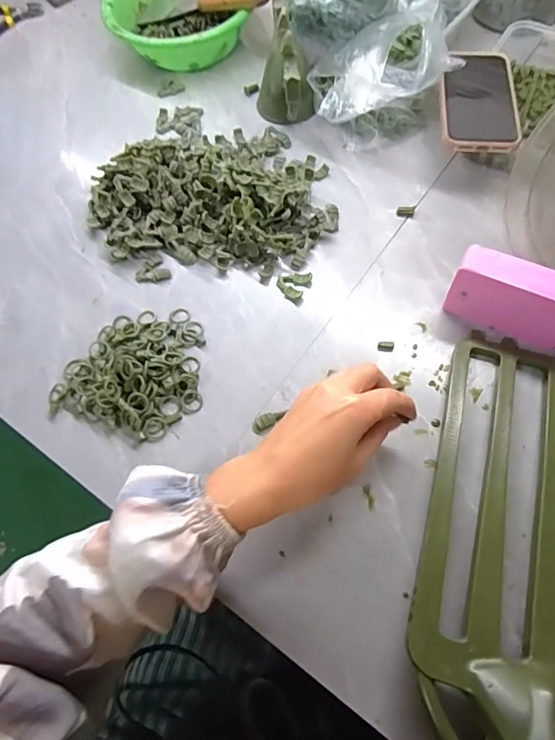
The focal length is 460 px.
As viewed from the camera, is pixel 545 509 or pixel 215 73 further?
pixel 215 73

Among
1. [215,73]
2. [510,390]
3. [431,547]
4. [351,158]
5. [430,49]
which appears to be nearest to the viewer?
[431,547]

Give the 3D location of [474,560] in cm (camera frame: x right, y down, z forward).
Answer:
(14.7, 14.1, 33.2)

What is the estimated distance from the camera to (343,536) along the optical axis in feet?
1.218

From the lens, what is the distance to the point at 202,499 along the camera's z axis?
295mm

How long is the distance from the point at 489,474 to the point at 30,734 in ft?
1.121

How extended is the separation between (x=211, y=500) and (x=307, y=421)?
0.265ft

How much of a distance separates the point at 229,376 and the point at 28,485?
4.781 ft

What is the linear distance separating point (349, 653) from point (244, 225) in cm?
39.4

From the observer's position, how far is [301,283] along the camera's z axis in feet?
1.573

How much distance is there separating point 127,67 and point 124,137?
4.67 inches

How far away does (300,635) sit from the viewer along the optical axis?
0.345 meters

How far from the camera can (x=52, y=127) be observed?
0.610 m

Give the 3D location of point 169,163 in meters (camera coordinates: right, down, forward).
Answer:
(-0.117, -0.226, 0.506)

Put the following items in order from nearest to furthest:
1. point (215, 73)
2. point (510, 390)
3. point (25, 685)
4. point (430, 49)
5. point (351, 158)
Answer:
point (25, 685) < point (510, 390) < point (430, 49) < point (351, 158) < point (215, 73)

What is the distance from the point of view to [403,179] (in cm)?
53.5

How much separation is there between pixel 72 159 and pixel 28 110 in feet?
0.379

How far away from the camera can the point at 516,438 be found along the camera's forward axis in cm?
39.5

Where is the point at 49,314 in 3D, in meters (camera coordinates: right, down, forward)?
(-0.239, -0.058, 0.492)

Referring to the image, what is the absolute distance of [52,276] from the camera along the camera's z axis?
0.509 metres

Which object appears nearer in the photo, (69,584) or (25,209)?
(69,584)

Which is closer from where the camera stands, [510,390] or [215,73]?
[510,390]

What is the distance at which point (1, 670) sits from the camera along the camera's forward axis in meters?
0.249
